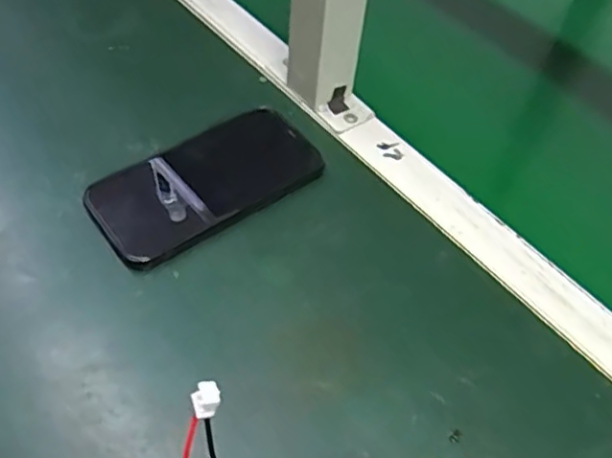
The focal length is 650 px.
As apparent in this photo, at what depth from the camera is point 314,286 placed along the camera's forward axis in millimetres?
420

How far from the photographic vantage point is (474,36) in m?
0.828

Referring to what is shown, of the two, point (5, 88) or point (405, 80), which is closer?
point (5, 88)

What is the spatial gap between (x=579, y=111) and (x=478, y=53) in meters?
0.167

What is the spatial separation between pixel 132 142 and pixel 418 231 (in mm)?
216

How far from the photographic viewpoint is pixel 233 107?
498 millimetres

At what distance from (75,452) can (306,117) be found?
0.949ft

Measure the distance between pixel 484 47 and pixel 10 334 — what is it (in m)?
0.677

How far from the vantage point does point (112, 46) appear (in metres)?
0.545

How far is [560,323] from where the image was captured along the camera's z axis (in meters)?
0.410

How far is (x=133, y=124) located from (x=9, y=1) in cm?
21.6

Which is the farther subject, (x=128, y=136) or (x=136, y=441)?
(x=128, y=136)

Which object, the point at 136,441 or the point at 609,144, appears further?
the point at 609,144

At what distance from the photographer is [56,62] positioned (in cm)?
53.0

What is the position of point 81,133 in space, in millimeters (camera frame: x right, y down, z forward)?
(-166, -70, 478)

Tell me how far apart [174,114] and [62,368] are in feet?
0.674

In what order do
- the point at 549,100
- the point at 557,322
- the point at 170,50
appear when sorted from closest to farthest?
the point at 557,322 → the point at 170,50 → the point at 549,100

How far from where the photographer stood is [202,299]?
1.323 feet

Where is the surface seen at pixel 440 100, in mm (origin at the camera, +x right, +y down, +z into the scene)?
(190, -182, 912)

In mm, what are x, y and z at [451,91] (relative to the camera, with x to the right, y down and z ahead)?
(201, -190, 895)

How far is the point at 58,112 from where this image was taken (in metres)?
0.497

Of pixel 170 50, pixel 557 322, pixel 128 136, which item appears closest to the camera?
pixel 557 322

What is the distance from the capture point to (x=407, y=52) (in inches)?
33.67
